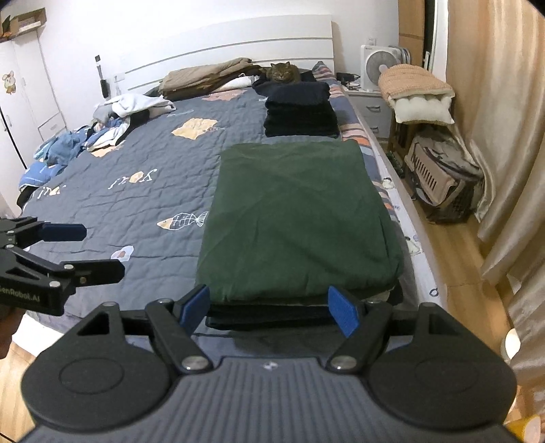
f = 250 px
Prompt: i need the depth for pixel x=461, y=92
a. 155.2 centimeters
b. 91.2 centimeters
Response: b. 91.2 centimeters

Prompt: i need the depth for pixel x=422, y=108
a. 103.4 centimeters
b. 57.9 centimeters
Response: a. 103.4 centimeters

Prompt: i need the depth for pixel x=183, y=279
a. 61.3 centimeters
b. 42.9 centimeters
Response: b. 42.9 centimeters

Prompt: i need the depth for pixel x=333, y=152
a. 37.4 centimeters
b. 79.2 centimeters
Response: a. 37.4 centimeters

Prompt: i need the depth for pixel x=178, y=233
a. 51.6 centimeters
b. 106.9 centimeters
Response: a. 51.6 centimeters

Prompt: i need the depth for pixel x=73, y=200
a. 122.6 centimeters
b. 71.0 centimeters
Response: b. 71.0 centimeters

